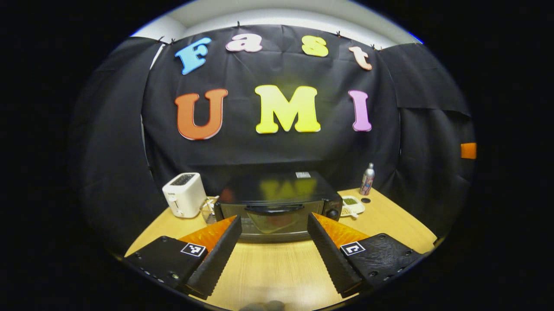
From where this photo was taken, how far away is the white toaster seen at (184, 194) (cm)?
Roughly 40.9 cm.

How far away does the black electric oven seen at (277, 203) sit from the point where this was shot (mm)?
The depth is 294 mm.

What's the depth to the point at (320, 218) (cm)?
12.5 cm or so.

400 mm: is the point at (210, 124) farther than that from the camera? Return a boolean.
True

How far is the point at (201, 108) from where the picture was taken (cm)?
Looks like 59.3 cm.

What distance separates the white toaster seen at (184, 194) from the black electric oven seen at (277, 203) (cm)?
The distance is about 35.7 cm.

